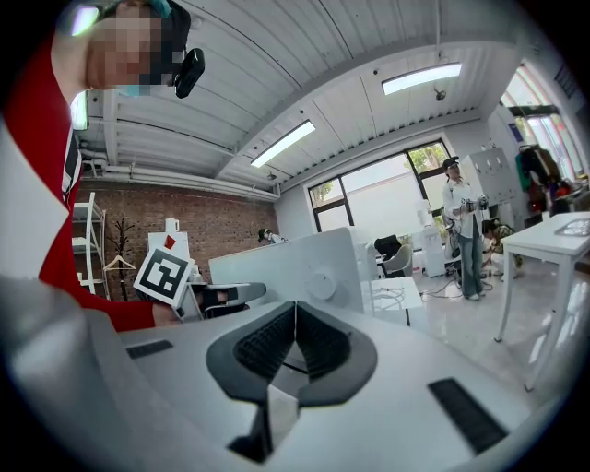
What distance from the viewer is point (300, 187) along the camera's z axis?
3.622m

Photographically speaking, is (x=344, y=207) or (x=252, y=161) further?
(x=344, y=207)

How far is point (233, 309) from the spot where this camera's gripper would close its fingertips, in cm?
14.3

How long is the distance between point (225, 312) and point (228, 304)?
2.0 cm

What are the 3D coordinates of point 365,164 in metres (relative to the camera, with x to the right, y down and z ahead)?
(1.635, -1.639, 2.887)

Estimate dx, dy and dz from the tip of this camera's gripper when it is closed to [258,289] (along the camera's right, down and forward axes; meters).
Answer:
(-0.056, 0.041, 0.114)

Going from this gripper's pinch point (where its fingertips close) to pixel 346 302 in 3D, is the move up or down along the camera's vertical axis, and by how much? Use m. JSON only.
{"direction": "down", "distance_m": 0.040}

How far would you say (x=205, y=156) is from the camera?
6.736 feet

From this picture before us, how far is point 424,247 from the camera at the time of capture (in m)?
1.968

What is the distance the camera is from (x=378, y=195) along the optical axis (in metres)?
2.797

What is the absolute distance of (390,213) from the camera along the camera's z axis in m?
2.669

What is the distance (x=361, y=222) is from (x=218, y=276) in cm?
320.1

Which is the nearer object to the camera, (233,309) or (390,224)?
(233,309)

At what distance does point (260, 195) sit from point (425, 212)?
3.546 metres

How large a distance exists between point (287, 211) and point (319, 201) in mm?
947

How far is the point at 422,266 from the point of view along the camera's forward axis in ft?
6.711

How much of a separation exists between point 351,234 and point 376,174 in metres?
3.441

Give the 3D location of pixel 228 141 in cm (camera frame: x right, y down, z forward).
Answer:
(-111.4, -152.4, 191.3)

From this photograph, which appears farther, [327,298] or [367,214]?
[367,214]

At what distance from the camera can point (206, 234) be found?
2.459m

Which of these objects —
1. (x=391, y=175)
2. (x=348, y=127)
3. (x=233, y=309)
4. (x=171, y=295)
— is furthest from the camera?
(x=391, y=175)

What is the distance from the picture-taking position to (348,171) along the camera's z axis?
3.129 meters

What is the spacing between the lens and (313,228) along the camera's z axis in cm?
350.3

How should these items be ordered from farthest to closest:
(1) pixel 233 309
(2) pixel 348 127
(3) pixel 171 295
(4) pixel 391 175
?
(4) pixel 391 175 > (2) pixel 348 127 > (1) pixel 233 309 > (3) pixel 171 295

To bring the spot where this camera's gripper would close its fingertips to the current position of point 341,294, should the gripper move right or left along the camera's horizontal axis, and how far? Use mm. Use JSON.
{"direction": "right", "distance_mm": 68}

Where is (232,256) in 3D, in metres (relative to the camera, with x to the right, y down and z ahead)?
(-0.152, 0.054, 0.315)

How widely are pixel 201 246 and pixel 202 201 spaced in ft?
3.024
